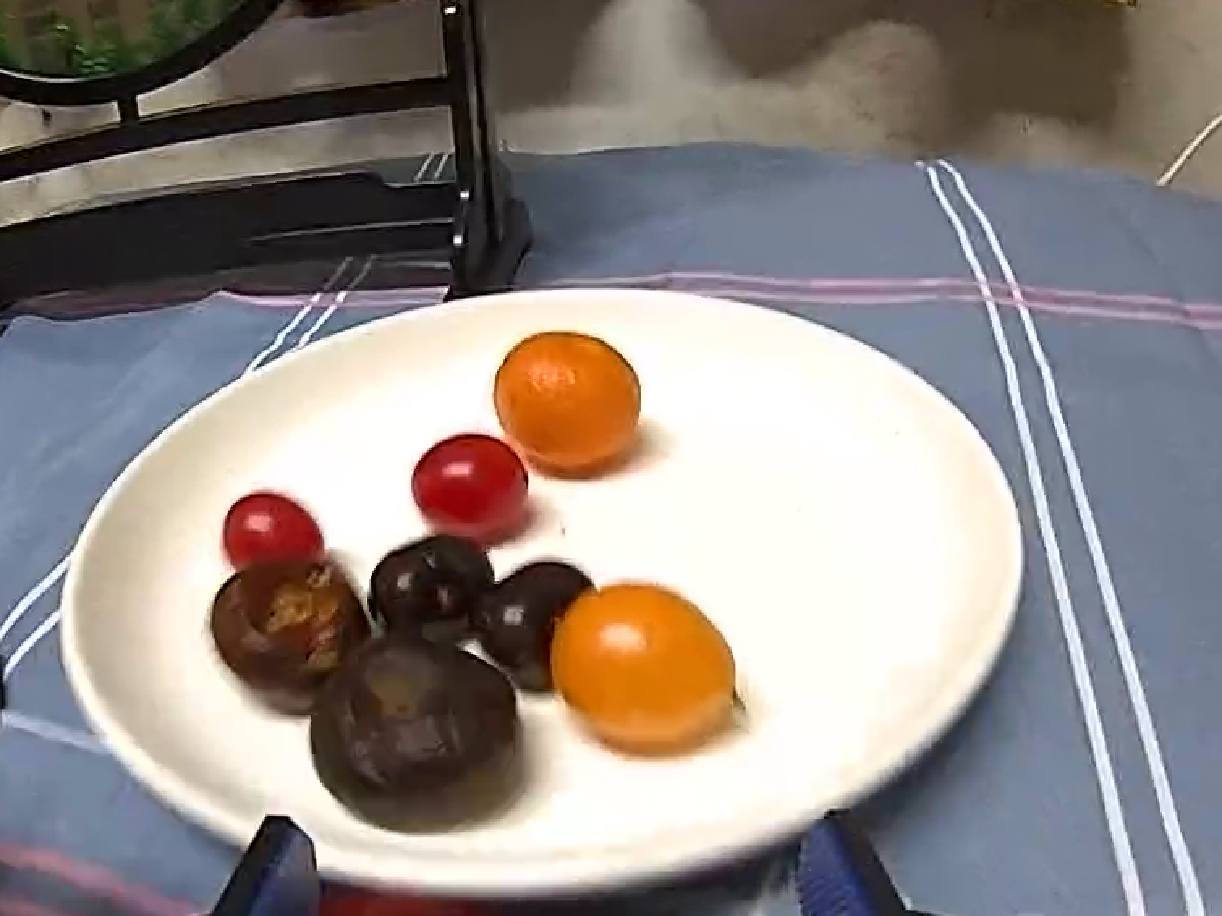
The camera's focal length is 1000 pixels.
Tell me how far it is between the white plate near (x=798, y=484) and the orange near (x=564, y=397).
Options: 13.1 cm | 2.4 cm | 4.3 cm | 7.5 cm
7.5 cm
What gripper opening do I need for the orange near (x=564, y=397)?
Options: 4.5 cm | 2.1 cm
4.5 cm
